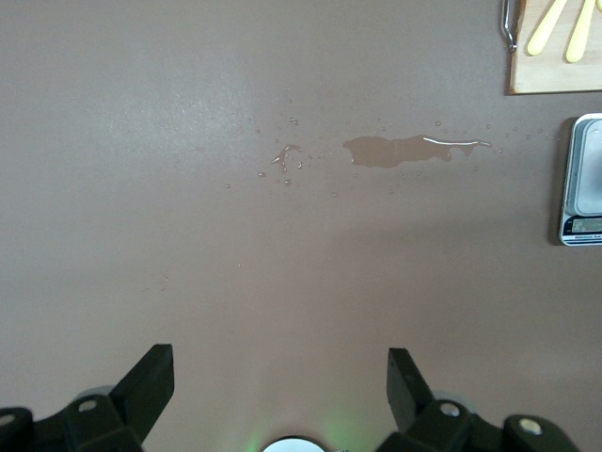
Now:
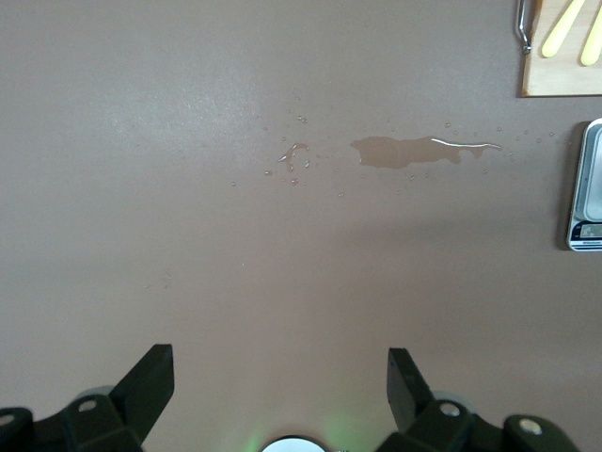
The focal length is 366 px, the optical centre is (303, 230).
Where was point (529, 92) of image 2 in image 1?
[516, 90]
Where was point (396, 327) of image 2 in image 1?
[392, 325]
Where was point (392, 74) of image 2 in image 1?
[381, 75]
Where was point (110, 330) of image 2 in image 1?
[109, 334]
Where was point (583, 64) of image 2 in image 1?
[569, 61]
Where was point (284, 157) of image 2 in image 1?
[277, 159]
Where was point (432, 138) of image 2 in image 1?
[422, 137]
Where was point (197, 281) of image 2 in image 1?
[194, 282]
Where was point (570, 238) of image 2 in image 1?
[562, 233]
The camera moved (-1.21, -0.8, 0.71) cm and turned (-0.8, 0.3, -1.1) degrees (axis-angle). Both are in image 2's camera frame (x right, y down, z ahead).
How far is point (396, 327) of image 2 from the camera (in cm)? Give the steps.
Match in image 1: (392, 325)
Lens distortion: small
Without the rotation = (392, 325) rotated by (0.8, -0.3, 1.1) degrees = (388, 321)
Shift in x = 388 - 396 = -8 px, too small to triangulate
Depth by eye ~ 63.7 cm
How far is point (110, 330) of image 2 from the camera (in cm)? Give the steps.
Match in image 1: (109, 334)
Lens distortion: small
Without the rotation = (109, 334) rotated by (0.8, -0.3, 1.1) degrees = (105, 325)
Shift in x = 105 - 110 = -5 px, too small to triangulate
Depth by eye ~ 64.2 cm
